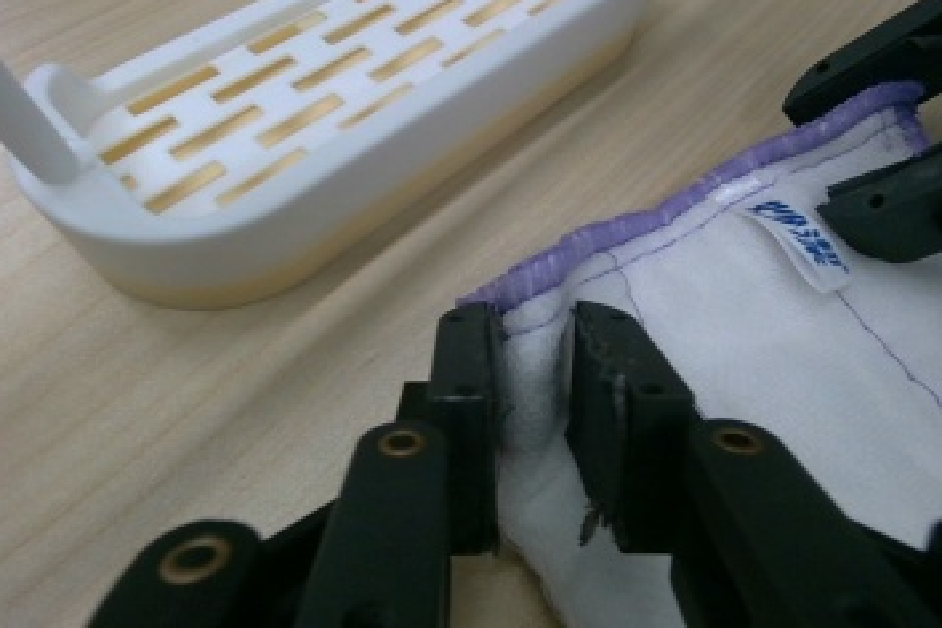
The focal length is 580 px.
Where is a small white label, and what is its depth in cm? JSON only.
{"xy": [794, 227], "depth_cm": 10.9}
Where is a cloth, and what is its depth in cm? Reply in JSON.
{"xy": [887, 368], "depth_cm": 9.9}
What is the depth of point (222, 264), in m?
0.106
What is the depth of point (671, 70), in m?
0.165
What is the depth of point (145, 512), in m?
0.100
